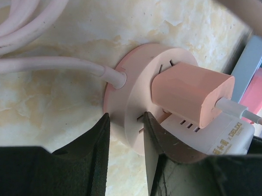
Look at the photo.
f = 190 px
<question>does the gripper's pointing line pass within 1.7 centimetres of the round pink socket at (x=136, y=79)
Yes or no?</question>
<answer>No.</answer>
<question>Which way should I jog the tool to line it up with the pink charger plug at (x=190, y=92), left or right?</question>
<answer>Right.</answer>
